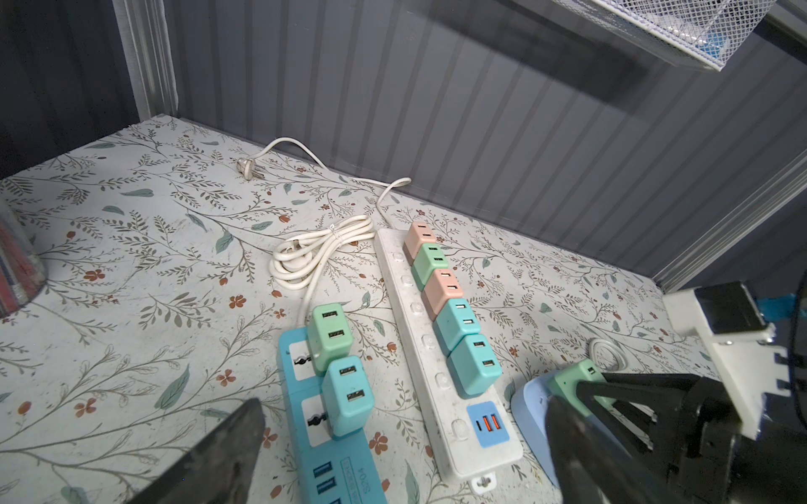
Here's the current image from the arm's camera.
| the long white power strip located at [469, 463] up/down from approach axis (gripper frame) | 16.7 cm down. |
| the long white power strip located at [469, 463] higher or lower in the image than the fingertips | Lower. |
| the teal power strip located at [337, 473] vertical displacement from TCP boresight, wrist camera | 13.6 cm down. |
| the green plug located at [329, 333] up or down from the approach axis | Down. |
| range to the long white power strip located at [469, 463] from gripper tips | 19.2 cm. |
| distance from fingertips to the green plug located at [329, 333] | 14.7 cm. |
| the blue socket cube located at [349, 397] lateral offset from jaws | 3.7 cm to the left. |
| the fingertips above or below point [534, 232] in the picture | Below. |
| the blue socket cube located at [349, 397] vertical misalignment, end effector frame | 8.9 cm down. |
